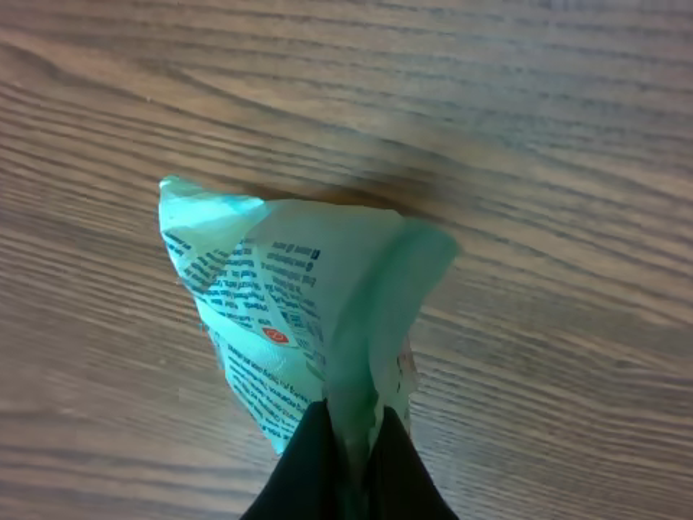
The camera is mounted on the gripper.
The camera is separated from the spot at (533, 309) by 18.2 cm.
From the look of it, the spot at (578, 496) is 19.2 cm from the camera.
The scene depth at the spot at (223, 142) is 18.9 cm.
The spot at (7, 244) sits 21.1 cm from the camera.
Going straight from the spot at (533, 309) to the spot at (249, 67) covers 14.6 cm.
